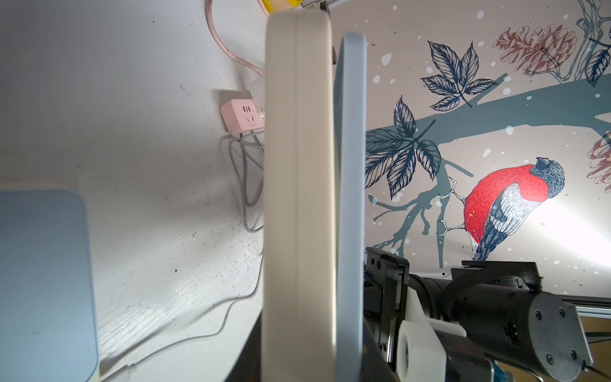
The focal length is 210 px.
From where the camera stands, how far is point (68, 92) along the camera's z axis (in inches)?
6.78

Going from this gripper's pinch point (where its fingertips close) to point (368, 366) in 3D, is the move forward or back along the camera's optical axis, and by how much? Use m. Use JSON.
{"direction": "back", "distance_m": 0.033}

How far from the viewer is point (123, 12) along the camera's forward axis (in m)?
0.214

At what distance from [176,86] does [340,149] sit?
27.5 cm

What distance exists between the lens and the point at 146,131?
224 mm

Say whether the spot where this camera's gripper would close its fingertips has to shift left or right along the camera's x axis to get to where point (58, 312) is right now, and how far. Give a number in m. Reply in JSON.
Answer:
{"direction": "left", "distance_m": 0.154}

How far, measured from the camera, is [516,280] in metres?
0.222

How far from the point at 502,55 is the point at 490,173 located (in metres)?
0.314

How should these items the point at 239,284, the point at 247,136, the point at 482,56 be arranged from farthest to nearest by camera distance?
the point at 482,56 → the point at 247,136 → the point at 239,284

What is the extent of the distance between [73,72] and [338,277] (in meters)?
0.255

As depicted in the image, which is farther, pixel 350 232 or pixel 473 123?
pixel 473 123

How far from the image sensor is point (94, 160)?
18.3 centimetres

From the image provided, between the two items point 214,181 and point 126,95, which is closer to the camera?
point 126,95

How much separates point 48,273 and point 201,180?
0.525 ft

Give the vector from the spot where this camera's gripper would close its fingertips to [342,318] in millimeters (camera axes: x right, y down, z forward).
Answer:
(11, -16, -35)

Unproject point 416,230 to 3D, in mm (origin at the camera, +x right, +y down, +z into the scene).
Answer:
(414, 151, 793)

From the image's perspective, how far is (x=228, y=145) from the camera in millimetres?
331

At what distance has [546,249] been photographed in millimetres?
654

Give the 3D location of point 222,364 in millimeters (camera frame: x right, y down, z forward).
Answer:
(-24, 49, 63)

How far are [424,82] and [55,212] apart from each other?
2.728ft

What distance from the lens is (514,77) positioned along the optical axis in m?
0.596

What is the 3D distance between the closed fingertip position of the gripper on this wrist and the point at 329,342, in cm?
4.2

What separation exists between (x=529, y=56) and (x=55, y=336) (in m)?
0.972

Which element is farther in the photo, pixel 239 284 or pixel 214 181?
pixel 239 284

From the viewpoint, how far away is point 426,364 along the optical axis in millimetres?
129

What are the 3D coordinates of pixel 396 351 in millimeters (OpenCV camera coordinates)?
(86, 145, 202)

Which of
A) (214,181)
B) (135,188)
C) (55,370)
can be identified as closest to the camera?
(55,370)
